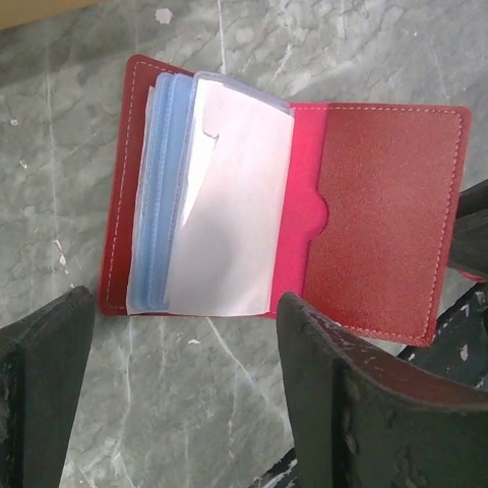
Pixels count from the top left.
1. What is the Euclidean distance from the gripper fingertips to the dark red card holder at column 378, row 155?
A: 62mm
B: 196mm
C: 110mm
C: 110mm
